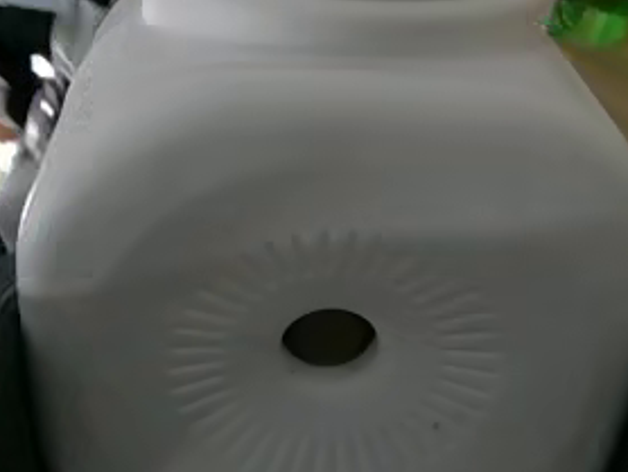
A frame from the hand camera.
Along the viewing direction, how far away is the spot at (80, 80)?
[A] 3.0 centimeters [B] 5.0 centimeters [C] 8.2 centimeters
C
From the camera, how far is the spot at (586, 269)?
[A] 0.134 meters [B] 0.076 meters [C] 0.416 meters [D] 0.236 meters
B
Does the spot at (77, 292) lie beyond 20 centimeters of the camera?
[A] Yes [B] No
B
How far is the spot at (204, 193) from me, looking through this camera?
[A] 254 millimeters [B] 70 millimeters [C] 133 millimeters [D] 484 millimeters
B
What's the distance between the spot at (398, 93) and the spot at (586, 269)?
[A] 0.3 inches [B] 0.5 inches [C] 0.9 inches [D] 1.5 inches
C
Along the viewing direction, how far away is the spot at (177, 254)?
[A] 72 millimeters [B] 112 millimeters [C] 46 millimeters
A
